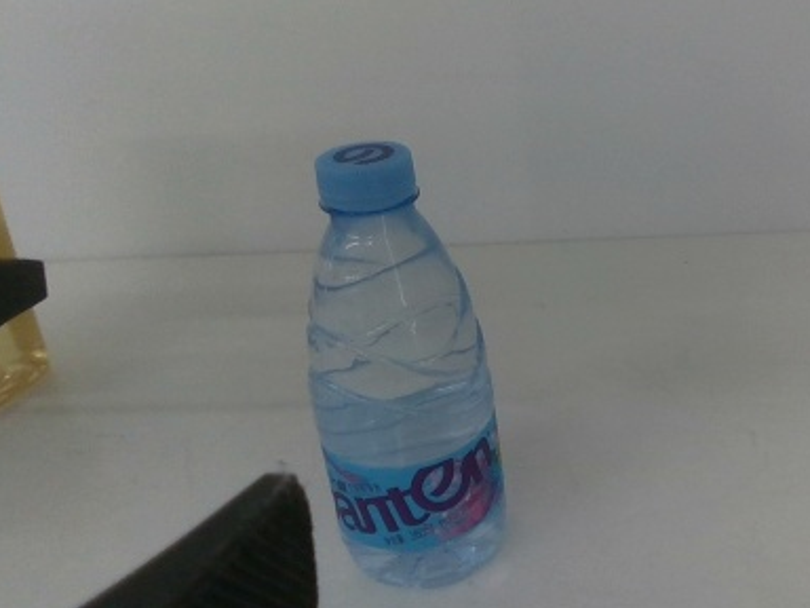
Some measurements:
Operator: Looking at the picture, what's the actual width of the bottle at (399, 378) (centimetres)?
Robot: roughly 6.2 cm
